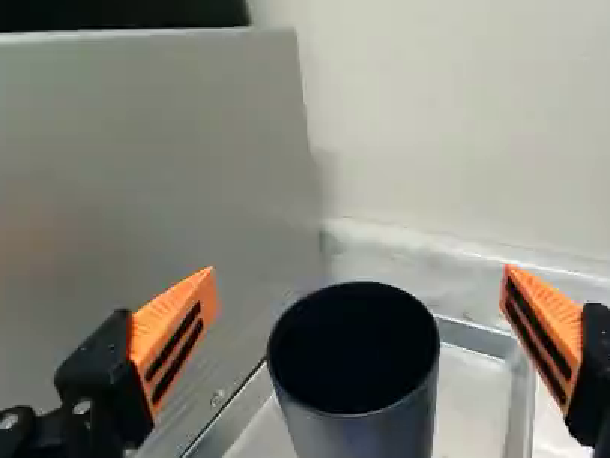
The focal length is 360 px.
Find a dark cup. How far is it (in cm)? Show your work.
Pixel: (370, 451)
Endpoints: (283, 411), (434, 411)
Size in pixels = 434 − 283 = 151 px
Physical size ≈ 7.1 cm
Distance = focal length × physical size / size in pixels = 360 × 7.1 / 151 = 16.9 cm
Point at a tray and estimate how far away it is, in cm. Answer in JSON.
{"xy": [471, 419], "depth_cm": 31.2}
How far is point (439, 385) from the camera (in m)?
0.345
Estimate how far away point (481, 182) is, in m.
0.377
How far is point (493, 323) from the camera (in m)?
0.396
